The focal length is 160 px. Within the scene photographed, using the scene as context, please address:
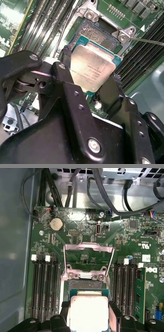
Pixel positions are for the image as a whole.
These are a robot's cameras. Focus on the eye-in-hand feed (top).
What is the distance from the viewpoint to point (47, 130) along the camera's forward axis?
0.213 ft

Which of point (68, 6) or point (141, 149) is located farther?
point (68, 6)

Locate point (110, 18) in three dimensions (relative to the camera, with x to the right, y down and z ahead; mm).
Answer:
(32, -71, 178)

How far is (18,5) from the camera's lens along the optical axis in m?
0.170

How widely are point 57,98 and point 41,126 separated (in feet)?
0.083

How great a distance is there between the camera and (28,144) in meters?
0.055

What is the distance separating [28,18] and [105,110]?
12.1 cm

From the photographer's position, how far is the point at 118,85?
13.9 centimetres

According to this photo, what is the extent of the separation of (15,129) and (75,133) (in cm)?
26.0

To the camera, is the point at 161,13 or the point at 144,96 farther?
the point at 144,96

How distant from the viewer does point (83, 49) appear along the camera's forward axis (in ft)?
0.449

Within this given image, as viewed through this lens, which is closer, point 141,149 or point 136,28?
point 141,149

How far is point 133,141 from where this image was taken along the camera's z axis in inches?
3.05

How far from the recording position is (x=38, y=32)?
7.21 inches

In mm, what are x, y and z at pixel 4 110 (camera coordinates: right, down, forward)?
(-31, 11, 61)

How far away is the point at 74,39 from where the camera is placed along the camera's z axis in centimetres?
18.9
